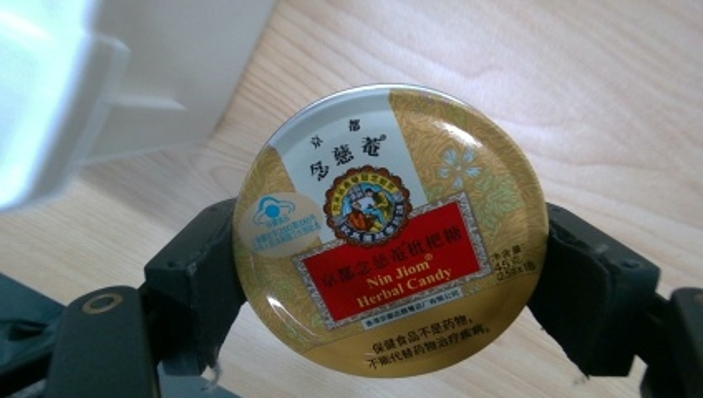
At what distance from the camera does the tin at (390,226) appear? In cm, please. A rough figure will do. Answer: It's 8 cm away.
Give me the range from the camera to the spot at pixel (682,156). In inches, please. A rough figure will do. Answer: The depth is 8 in.
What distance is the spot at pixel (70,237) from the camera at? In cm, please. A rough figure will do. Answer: I'd estimate 21 cm.
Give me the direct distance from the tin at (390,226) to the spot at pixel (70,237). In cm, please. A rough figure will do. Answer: It comes to 22 cm.
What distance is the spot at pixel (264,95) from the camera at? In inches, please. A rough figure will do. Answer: Close to 8 in.
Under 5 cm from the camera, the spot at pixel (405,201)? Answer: no
